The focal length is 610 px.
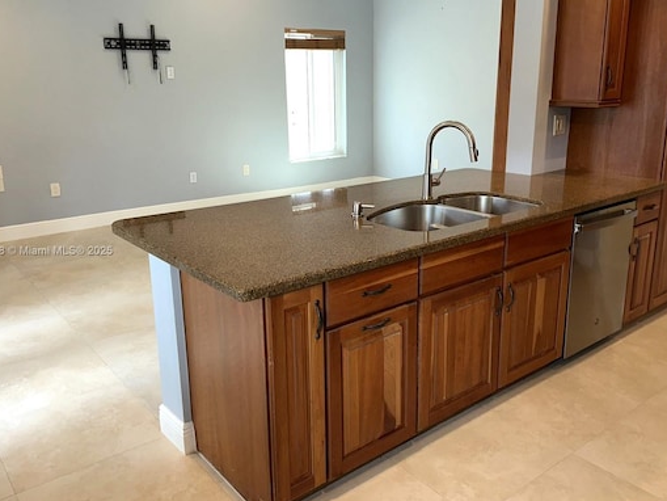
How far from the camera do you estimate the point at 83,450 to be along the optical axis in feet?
7.90

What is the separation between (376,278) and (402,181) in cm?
139

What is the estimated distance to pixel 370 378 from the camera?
6.66ft

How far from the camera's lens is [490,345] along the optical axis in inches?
97.4

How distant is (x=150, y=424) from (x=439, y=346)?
4.15 ft

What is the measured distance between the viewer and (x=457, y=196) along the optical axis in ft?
9.36

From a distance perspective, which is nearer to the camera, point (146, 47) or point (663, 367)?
point (663, 367)

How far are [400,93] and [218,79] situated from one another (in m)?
2.22

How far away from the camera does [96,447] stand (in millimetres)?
2422

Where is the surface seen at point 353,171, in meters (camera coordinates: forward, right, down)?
(7.74, 0.26, -1.01)

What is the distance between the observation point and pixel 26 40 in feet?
17.1

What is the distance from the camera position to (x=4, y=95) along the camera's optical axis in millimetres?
5217

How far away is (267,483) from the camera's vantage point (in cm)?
188

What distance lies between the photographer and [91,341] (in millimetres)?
3414

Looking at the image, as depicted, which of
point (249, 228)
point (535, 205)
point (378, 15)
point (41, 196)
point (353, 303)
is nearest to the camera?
point (353, 303)

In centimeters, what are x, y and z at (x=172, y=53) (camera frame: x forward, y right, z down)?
(600, -156, -192)

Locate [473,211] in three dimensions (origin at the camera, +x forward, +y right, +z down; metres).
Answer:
(2.70, 0.63, -0.17)

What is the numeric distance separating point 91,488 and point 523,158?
266 centimetres

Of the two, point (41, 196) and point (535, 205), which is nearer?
point (535, 205)

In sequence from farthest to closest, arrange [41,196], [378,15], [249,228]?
[378,15] > [41,196] > [249,228]

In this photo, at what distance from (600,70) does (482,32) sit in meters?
3.37

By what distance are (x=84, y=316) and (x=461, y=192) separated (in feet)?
7.84

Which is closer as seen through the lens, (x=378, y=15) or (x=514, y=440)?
(x=514, y=440)
